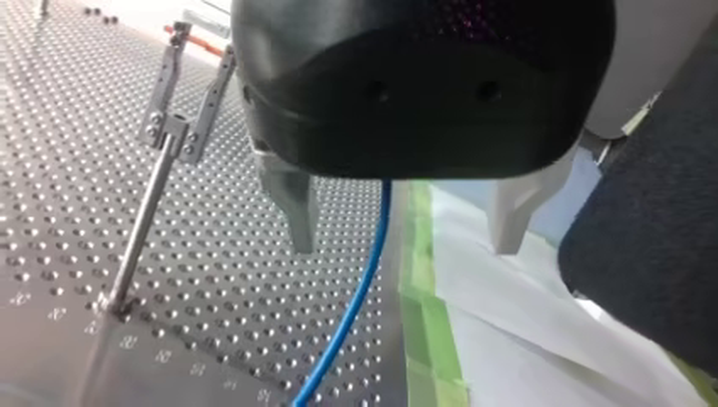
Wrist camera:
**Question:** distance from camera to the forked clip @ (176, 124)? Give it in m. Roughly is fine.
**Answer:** approx. 0.26 m

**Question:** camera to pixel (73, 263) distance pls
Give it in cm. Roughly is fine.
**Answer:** approx. 32 cm

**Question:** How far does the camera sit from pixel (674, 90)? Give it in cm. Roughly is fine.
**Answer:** approx. 79 cm

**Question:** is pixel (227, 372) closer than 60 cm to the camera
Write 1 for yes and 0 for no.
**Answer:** 1

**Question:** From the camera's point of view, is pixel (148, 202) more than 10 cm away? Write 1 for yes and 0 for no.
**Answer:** 1

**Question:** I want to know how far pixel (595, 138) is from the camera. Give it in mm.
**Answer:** approx. 1350 mm

